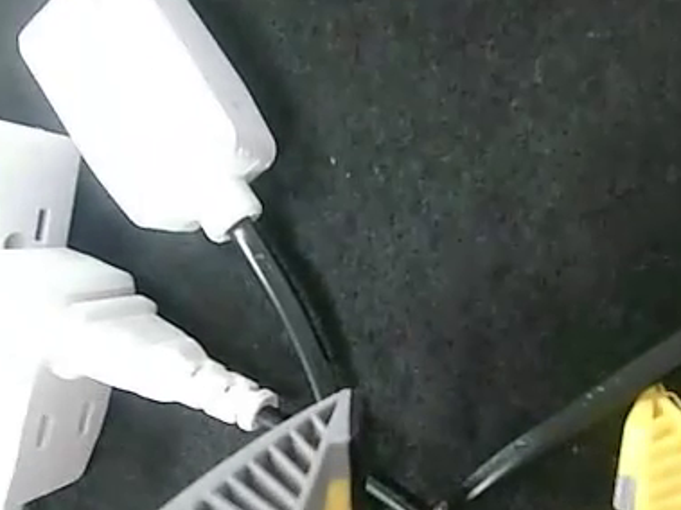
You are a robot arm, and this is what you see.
So how far away from us is the point at (654, 446) in this picture, in cm? A rough figure will do.
Answer:
11 centimeters
In this picture, how far from the camera is the point at (680, 248), in cm? A rough figure will do.
Answer:
13 centimeters
Of the point at (105, 212) and the point at (245, 142), is the latter farther from the camera? True or false?
Answer:
False
Depth to the point at (394, 255), please. Give it in cm. A rough figure will do.
Answer:
15 centimeters
